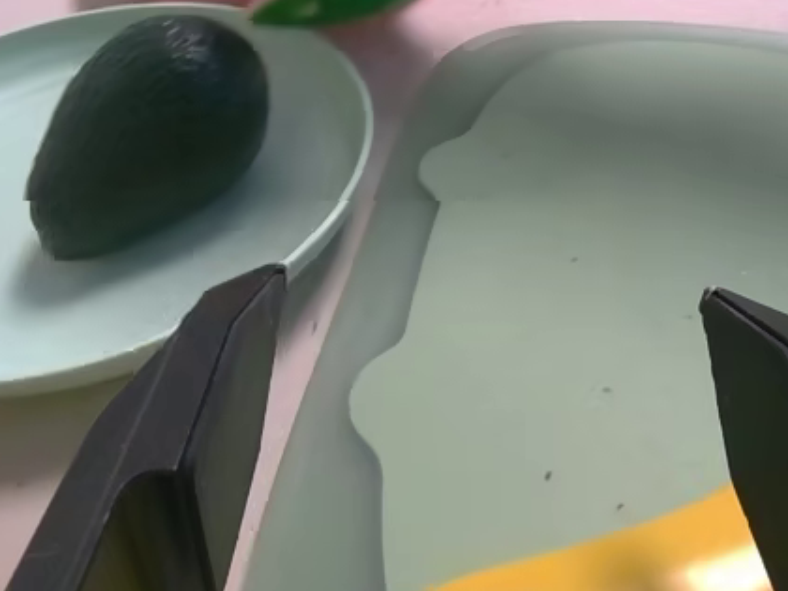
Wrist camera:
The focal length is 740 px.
the avocado at (160, 121)_width:
55 millimeters
the avocado at (160, 121) span:
82 millimeters
